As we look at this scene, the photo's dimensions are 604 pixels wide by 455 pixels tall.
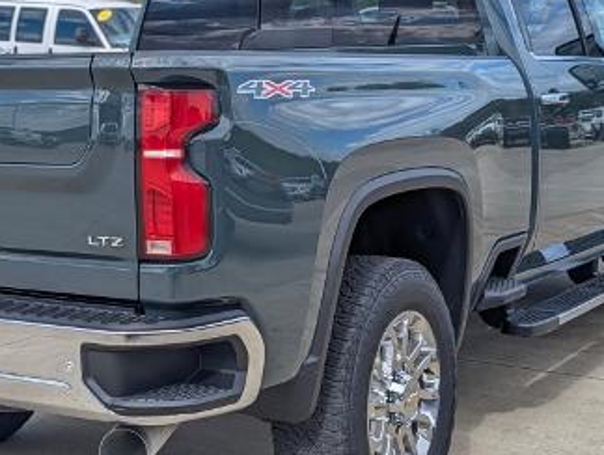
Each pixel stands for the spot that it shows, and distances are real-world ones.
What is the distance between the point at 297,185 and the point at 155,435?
799 millimetres

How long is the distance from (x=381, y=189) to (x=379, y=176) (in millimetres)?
46

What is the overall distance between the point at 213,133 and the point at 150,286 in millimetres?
438

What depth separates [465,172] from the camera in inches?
172

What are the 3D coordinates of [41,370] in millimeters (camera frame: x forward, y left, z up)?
(3300, 698, -384)

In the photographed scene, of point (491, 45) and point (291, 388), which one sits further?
point (491, 45)

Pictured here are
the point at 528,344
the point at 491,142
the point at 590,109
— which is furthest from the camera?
the point at 528,344

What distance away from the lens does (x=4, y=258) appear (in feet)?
11.4

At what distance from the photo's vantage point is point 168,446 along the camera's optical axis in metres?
4.93

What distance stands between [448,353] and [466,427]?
0.98m

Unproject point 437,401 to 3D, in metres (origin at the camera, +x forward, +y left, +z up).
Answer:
(4.28, -0.45, -0.59)

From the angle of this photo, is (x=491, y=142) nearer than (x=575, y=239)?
Yes

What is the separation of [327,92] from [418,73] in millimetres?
628

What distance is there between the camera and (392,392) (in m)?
4.05

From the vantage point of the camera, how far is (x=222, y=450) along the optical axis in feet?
16.0

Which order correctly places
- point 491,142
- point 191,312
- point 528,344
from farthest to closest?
point 528,344, point 491,142, point 191,312

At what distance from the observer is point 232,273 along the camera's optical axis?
3.33 metres

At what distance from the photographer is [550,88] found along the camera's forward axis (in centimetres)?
510

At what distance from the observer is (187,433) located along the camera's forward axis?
16.6 ft

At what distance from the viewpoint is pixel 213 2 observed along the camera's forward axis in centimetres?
545

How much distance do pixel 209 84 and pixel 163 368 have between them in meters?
0.77

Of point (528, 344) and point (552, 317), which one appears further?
point (528, 344)

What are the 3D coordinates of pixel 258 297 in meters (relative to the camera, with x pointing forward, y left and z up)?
(3.41, 0.12, -0.19)
